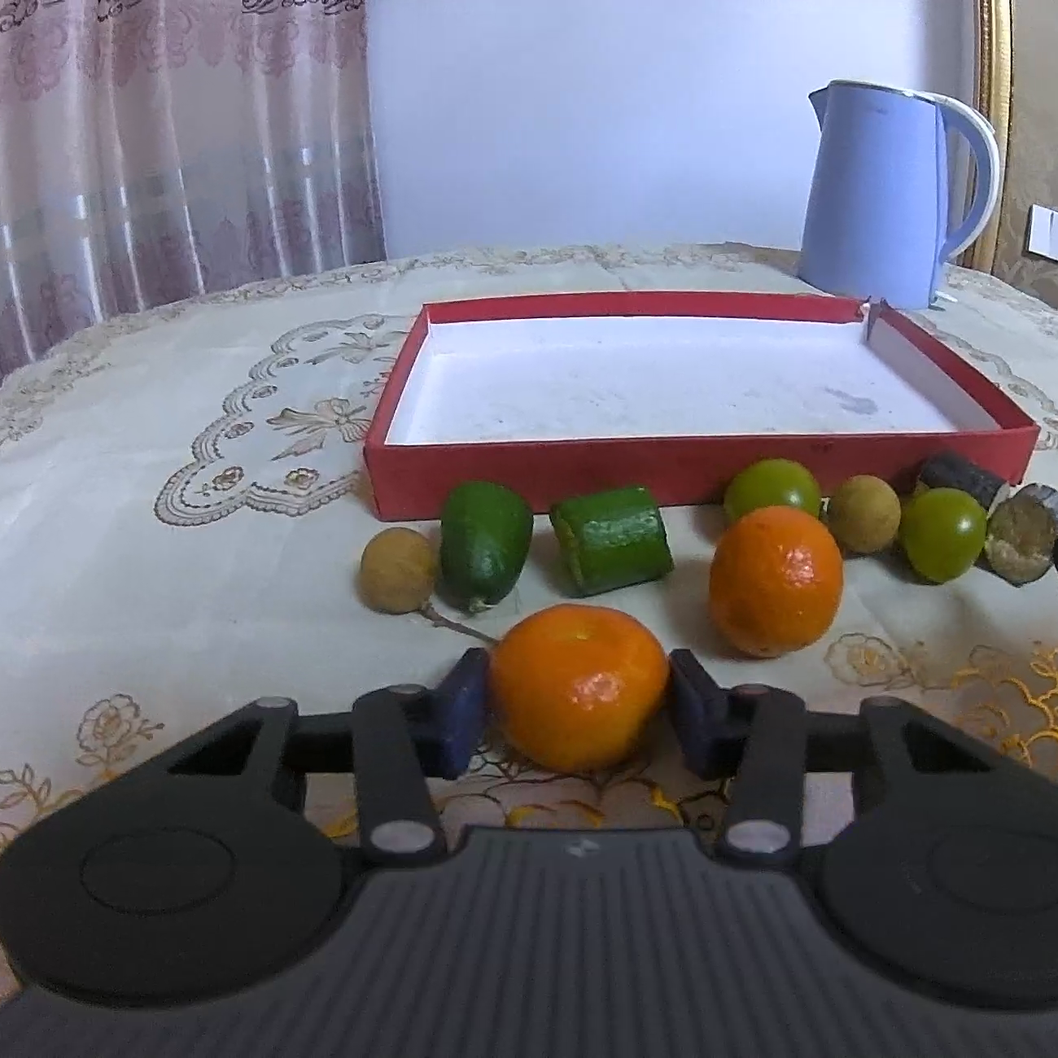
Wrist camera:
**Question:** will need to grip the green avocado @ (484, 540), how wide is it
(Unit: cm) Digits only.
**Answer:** 2.9

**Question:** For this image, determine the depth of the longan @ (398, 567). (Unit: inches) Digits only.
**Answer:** 7.3

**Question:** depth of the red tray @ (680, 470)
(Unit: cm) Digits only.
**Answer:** 22.6

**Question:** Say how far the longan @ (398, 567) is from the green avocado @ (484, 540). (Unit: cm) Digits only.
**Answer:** 2.9

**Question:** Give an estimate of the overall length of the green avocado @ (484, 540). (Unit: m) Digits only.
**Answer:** 0.042

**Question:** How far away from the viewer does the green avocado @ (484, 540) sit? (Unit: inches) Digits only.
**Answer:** 7.4

